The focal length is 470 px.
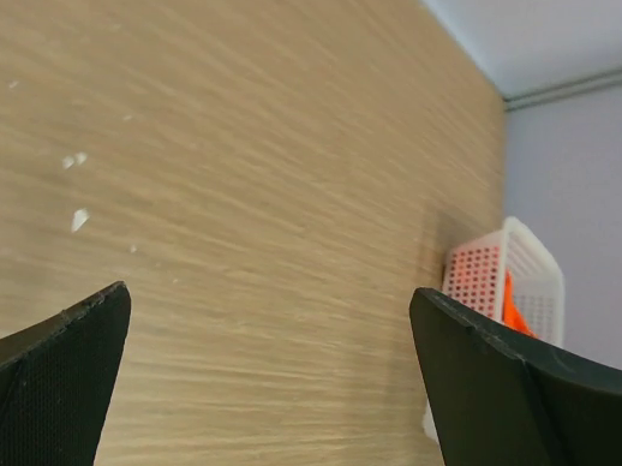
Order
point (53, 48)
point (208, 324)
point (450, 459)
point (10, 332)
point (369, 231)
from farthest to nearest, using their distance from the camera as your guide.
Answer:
point (369, 231) → point (208, 324) → point (53, 48) → point (10, 332) → point (450, 459)

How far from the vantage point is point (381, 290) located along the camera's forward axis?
59.9 centimetres

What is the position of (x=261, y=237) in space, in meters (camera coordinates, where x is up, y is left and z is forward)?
(-0.004, 0.049, 0.456)

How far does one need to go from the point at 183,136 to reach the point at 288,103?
14.4cm

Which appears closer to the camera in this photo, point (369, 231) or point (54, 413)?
point (54, 413)

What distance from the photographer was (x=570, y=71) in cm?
91.4

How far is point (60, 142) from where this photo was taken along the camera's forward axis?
0.322m

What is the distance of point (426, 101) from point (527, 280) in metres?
0.352

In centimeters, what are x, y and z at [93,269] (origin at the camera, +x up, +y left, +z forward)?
(-2.6, 15.8, 33.2)

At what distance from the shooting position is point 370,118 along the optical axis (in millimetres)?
611

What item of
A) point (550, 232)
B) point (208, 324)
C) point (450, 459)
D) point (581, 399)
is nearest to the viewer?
point (581, 399)

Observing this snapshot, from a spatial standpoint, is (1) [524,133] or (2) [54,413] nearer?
(2) [54,413]

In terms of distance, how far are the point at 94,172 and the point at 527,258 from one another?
66.6 centimetres

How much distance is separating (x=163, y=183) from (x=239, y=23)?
187 mm

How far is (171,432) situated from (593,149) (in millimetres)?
873

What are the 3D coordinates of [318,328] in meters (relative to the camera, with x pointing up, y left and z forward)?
(-0.103, -0.008, 0.507)

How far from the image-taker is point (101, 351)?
0.123m

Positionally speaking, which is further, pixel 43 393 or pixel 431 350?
pixel 431 350

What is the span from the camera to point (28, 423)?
0.085m

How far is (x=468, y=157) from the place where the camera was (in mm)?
829

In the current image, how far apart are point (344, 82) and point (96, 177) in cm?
33.8

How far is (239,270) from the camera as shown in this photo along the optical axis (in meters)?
0.432

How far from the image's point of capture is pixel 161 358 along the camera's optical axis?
0.367m
